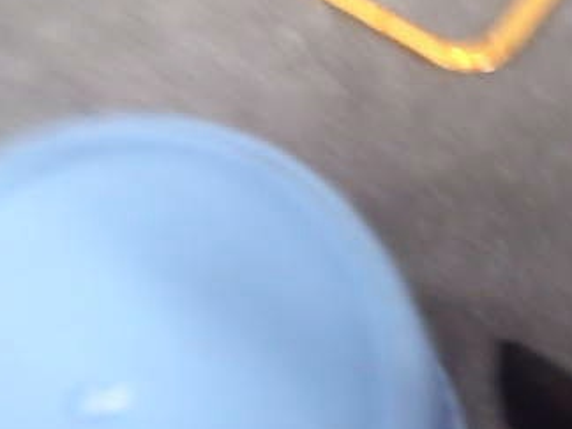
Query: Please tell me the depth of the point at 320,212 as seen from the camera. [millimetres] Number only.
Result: 73
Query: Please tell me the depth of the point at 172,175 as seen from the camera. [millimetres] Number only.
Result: 74
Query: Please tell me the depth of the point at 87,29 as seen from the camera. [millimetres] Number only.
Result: 208
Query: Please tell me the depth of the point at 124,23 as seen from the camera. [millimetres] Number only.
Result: 207
